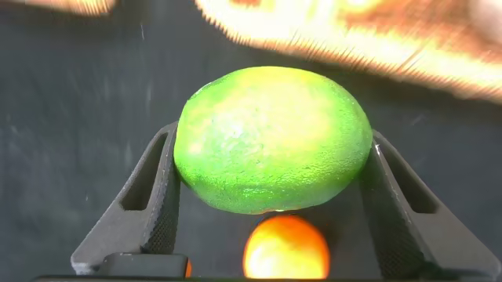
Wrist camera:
With two side-by-side cameras at this spot, which would have the bigger pixel offset between views: the green fruit at (274, 136) or the orange at (286, 251)? the green fruit
Would a stick that only spans the distance from the camera to the green fruit at (274, 136) be long enough to touch the orange at (286, 251) from the camera? no
